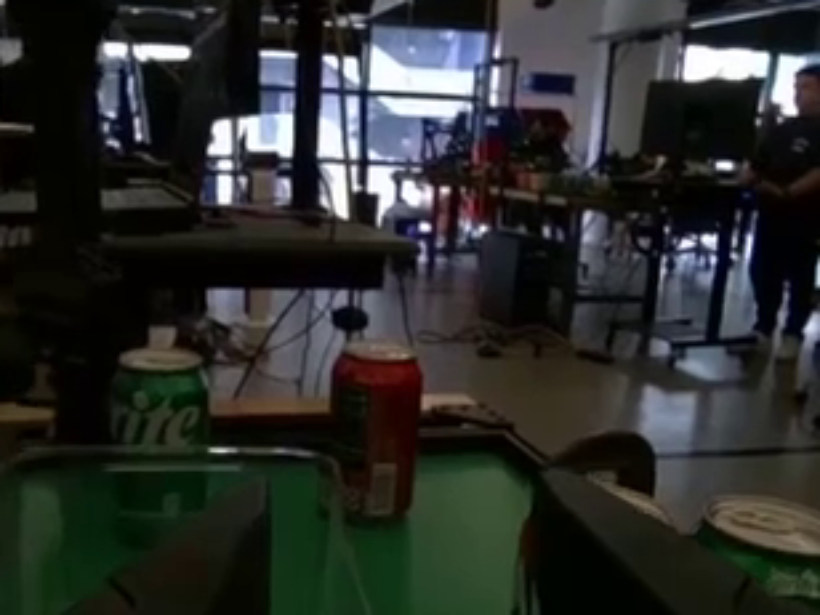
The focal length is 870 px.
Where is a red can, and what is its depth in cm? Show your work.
Location: (374, 392)
Edge pixels: (376, 342), (376, 520)
Apparent span = 520 - 342 = 178 px
Physical span ≈ 12.8 cm
Distance from the camera = focal length · physical span / apparent span = 870 · 12.8 / 178 = 62.6 cm
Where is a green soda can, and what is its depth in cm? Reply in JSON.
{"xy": [161, 392], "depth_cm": 55.0}
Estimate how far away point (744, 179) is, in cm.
417.6
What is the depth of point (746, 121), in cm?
417.5
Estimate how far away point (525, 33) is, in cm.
523.6
